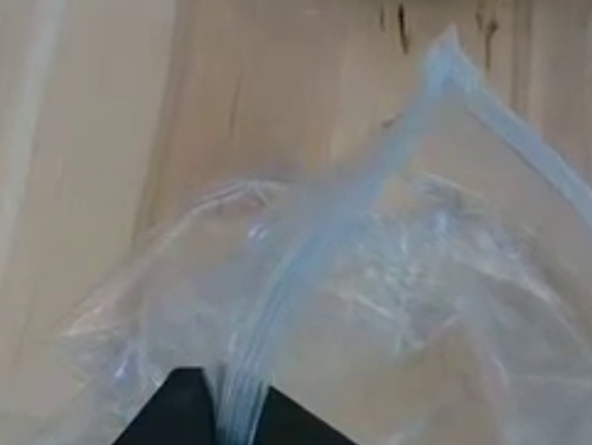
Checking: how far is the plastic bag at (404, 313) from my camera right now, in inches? Looks like 8.0 inches.
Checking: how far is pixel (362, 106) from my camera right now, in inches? Looks like 9.1 inches.
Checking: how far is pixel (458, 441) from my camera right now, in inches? Looks like 7.5 inches.
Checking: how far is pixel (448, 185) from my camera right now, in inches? Looks like 8.5 inches.
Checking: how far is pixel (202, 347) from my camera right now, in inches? Looks like 8.1 inches.
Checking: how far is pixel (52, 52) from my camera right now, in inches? Looks like 9.7 inches.
